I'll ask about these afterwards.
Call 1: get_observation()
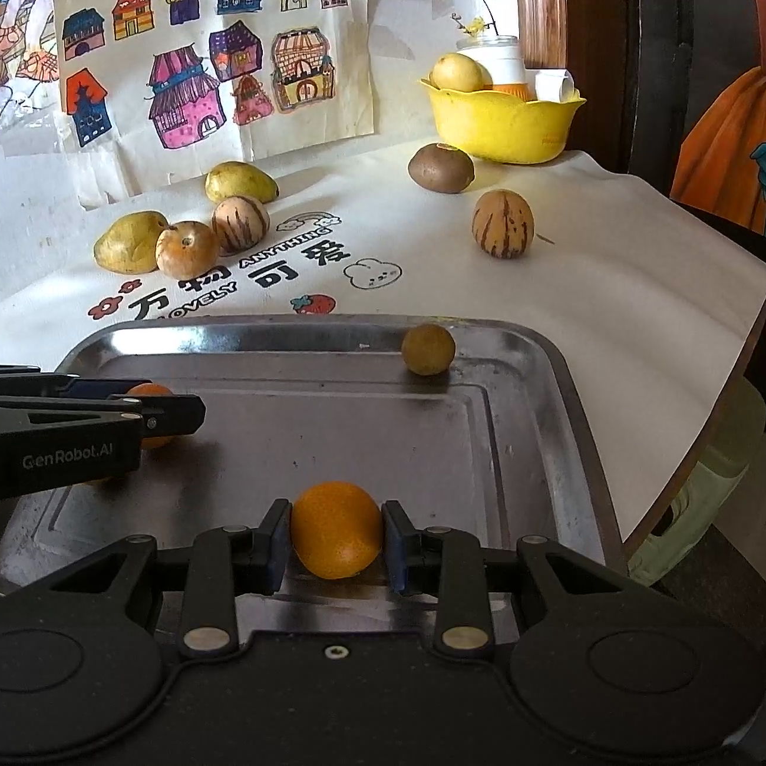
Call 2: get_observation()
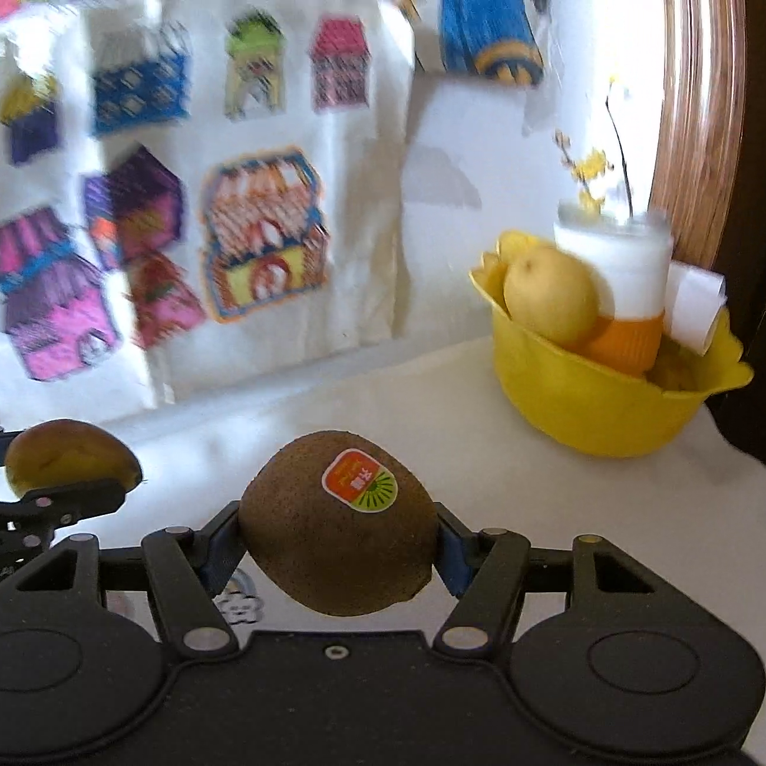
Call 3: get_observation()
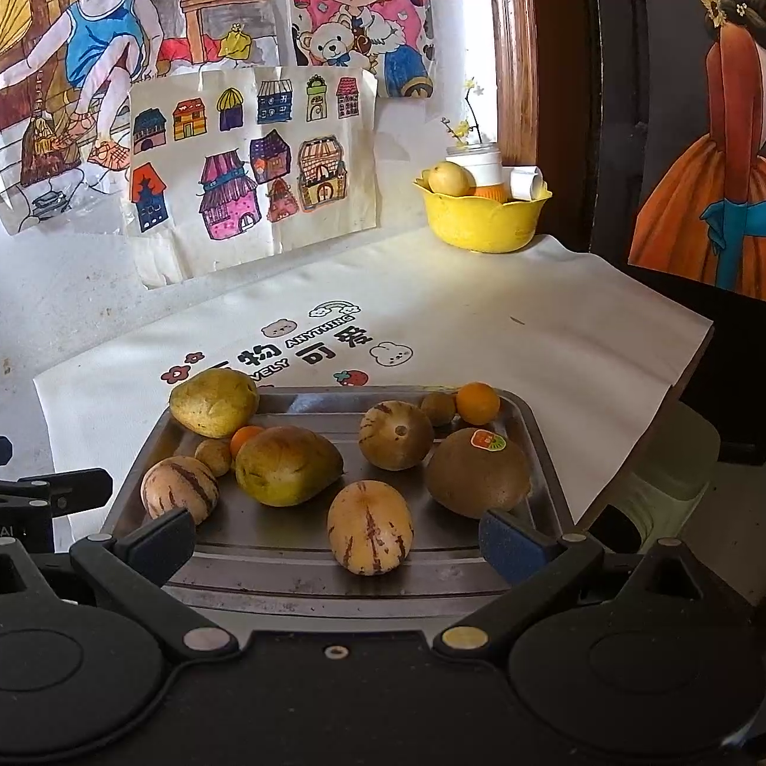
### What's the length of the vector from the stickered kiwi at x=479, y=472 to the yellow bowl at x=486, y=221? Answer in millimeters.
434

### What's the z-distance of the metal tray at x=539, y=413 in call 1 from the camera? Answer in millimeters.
203

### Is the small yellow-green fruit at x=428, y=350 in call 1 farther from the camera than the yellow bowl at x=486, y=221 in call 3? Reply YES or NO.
NO.

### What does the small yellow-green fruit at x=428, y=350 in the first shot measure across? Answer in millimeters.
28

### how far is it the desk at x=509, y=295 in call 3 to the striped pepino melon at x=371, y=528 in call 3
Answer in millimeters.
399

